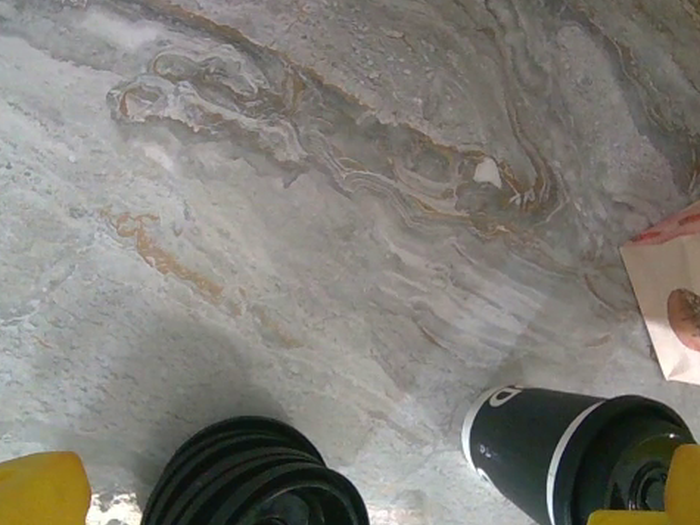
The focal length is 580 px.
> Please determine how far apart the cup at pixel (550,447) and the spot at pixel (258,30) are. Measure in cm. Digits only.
27
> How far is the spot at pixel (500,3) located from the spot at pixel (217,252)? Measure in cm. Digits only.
25
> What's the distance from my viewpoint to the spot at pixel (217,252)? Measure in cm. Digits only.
31
